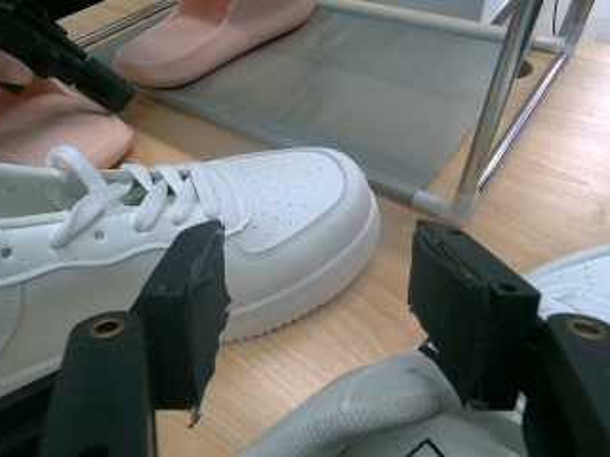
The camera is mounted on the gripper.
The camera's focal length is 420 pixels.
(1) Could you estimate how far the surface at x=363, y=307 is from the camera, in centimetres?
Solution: 23.2 cm
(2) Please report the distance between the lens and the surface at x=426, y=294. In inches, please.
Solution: 3.7 in
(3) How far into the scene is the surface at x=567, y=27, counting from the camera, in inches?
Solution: 15.8 in
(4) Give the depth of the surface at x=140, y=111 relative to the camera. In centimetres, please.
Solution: 38.0 cm
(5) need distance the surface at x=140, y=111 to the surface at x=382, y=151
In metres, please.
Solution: 0.228 m
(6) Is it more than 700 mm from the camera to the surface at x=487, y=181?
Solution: no
